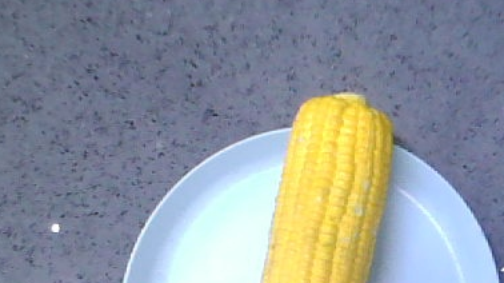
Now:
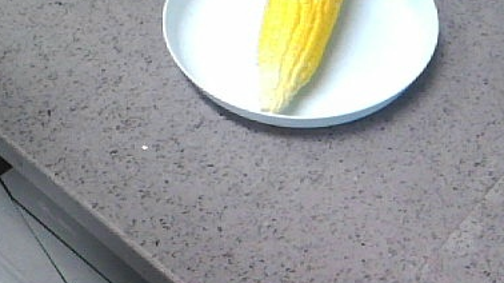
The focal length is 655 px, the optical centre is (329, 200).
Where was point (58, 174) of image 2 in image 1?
out of view
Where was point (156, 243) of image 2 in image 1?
out of view
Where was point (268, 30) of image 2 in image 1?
out of view
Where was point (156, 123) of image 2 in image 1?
out of view
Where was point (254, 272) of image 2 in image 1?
out of view
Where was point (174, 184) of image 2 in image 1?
out of view
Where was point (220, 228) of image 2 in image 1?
out of view
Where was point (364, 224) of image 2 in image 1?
out of view
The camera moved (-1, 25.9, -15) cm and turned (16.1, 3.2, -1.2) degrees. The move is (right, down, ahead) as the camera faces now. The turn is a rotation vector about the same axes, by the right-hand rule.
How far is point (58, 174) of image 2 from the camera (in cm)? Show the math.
Match in image 1: out of view, so can't triangulate
Estimated depth ≈ 38.4 cm
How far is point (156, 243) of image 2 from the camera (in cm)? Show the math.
Match in image 1: out of view, so can't triangulate
Estimated depth ≈ 36.2 cm
